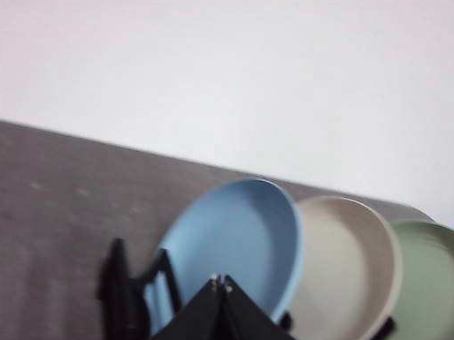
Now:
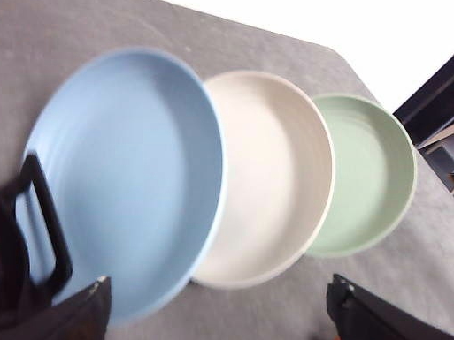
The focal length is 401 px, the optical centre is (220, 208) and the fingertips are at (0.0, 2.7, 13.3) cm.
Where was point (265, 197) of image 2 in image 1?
[341, 294]
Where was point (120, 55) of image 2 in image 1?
[229, 183]
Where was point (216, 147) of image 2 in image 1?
[293, 235]
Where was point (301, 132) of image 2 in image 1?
[370, 239]
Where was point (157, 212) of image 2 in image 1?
[249, 287]
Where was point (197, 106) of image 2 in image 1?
[283, 212]
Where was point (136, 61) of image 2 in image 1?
[241, 186]
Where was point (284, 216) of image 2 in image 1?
[358, 312]
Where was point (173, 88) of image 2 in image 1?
[266, 203]
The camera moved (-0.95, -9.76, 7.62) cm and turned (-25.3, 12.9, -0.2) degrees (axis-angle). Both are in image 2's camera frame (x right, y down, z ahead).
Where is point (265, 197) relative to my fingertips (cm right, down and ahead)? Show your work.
In image 1: (341, 294)
Lens distortion: small
Without the rotation = (341, 294) rotated by (25.3, -12.9, 0.2) degrees = (246, 114)
Shift in y = 114 − 197 = -83 px
Pixels from centre = 114 − 208 = -94 px
Depth = (focal length × move down − pixels from centre × move ahead) ÷ shift = (401 × (-9.76) − (-94) × 7.62) ÷ (-83) = (-3913.76 − (-716.28)) ÷ (-83) = -3197.48 ÷ (-83) = 38.5 cm
Right of the camera = (x − centre x) × depth ÷ focal length = (265 − 220) × 38.5 ÷ 401 = 4.3 cm
Down from the camera = (y − centre y) × depth ÷ focal length = (197 − 208) × 38.5 ÷ 401 = -1.1 cm
From the fingertips = (right, down, depth) − fingertips = (4.3, -1.1, 38.5) − (0.0, 2.7, 13.3) = (4.3, -3.8, 25.2) cm
Would closing now pinch that exact spot? no
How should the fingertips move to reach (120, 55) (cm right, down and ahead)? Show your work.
In image 1: (229, 183)
Lens distortion: small
Without the rotation = (229, 183) rotated by (25.3, -12.9, 0.2) degrees = (131, -17)
Shift in y = -17 − 55 = -72 px
Pixels from centre = -17 − 208 = -225 px
Depth = (focal length × move down − pixels from centre × move ahead) ÷ shift = (401 × (-9.76) − (-225) × 7.62) ÷ (-72) = (-3913.76 − (-1714.5)) ÷ (-72) = -2199.26 ÷ (-72) = 30.5 cm
Right of the camera = (x − centre x) × depth ÷ focal length = (120 − 220) × 30.5 ÷ 401 = -7.6 cm
Down from the camera = (y − centre y) × depth ÷ focal length = (55 − 208) × 30.5 ÷ 401 = -11.6 cm
From the fingertips = (right, down, depth) − fingertips = (-7.6, -11.6, 30.5) − (0.0, 2.7, 13.3) = (-7.6, -14.3, 17.2) cm
Would closing now pinch that exact spot? no
